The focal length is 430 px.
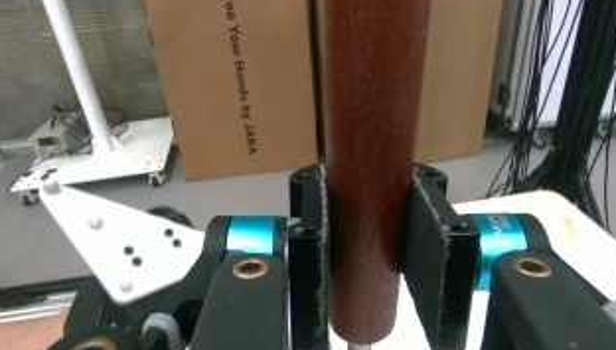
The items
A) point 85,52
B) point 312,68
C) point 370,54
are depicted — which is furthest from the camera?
point 85,52

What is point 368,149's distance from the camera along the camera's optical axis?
0.086 meters

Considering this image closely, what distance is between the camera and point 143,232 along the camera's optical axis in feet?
0.681

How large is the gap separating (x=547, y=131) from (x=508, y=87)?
11.15 inches

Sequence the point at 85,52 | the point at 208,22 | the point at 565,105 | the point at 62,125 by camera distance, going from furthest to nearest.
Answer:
the point at 85,52 > the point at 62,125 > the point at 208,22 > the point at 565,105

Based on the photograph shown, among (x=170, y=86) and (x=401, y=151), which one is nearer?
(x=401, y=151)

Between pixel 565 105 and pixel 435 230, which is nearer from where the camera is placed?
pixel 435 230

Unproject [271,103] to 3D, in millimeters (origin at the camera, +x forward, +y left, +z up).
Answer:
(1867, 156, 307)

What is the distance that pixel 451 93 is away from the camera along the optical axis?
1.881 metres

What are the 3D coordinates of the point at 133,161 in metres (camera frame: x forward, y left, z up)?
(2.065, 0.829, 0.066)

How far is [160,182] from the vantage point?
199.8cm

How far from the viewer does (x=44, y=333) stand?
300 mm

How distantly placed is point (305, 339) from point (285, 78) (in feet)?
5.894

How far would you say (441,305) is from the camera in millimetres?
80

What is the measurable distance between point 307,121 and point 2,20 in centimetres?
170.9

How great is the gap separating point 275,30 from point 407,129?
1742mm

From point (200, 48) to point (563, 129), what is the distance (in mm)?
1332

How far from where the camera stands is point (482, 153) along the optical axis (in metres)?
2.067

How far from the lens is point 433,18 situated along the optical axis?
1.704m

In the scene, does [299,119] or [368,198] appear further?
[299,119]

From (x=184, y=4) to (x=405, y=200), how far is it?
1.748m

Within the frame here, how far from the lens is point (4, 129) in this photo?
2532 mm

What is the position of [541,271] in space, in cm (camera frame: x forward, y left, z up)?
(6.7, -3.8, -1.5)
